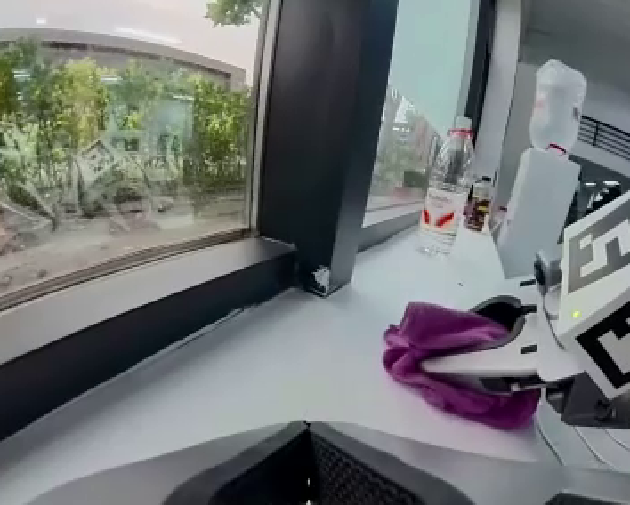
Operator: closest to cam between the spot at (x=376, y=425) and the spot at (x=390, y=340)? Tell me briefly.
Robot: the spot at (x=376, y=425)
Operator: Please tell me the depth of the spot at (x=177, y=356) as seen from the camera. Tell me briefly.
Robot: Maybe 19.0 centimetres.
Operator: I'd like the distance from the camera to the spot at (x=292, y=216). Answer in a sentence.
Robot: The depth is 31.7 centimetres.
